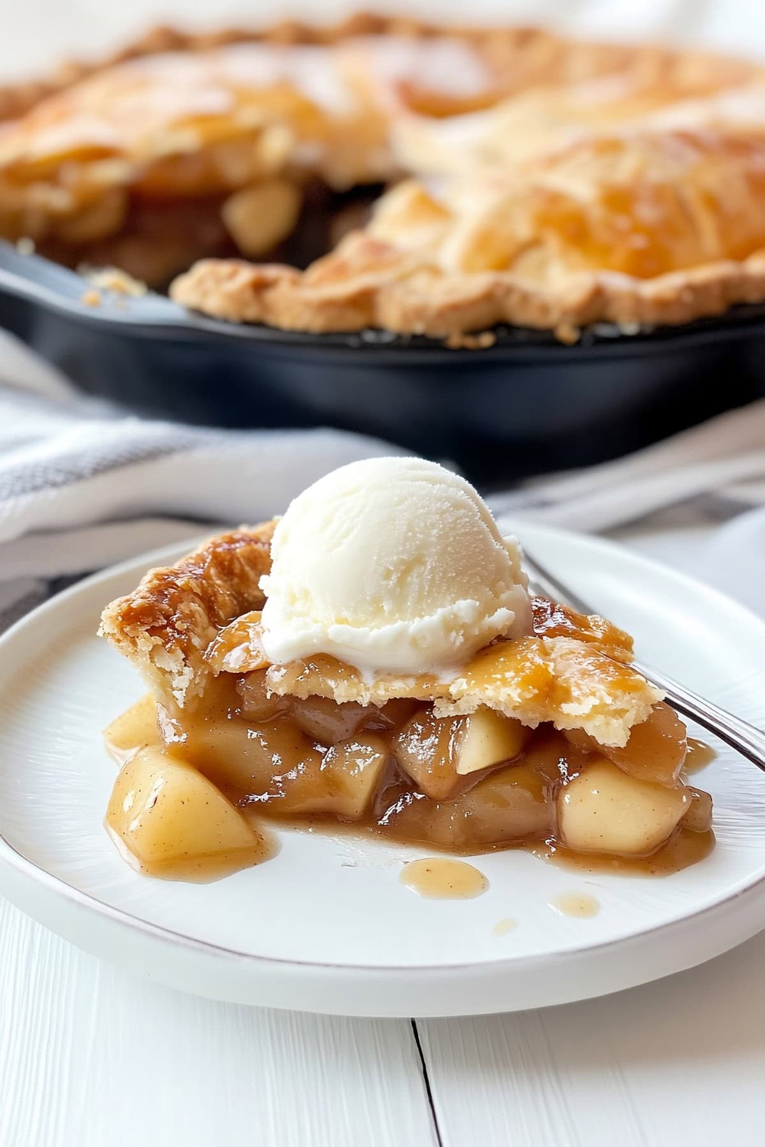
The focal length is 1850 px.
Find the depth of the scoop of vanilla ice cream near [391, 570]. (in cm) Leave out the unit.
39.6

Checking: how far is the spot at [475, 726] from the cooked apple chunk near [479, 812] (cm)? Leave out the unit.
1.8

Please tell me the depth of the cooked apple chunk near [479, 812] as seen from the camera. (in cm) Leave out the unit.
38.0

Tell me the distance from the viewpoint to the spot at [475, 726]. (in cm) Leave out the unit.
38.2

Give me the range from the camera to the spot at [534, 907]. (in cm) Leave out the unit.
35.7

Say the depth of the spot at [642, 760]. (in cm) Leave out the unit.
37.5

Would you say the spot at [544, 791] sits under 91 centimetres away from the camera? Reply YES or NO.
YES

